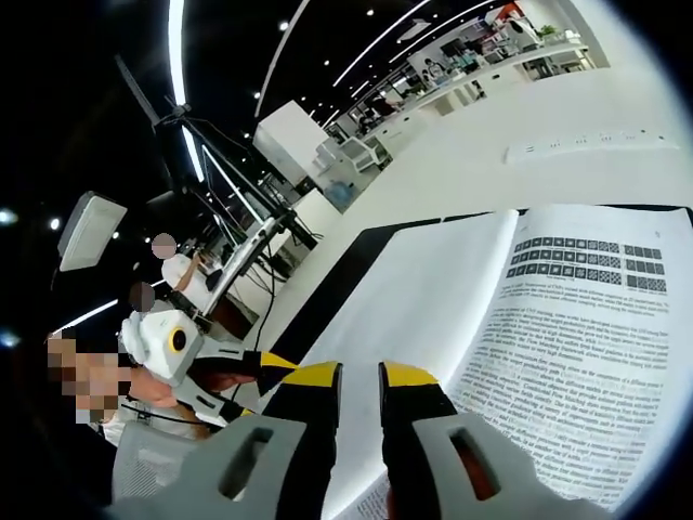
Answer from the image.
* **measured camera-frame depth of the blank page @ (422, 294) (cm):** 19
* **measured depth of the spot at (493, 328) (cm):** 12
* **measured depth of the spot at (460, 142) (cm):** 41
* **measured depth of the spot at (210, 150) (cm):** 39
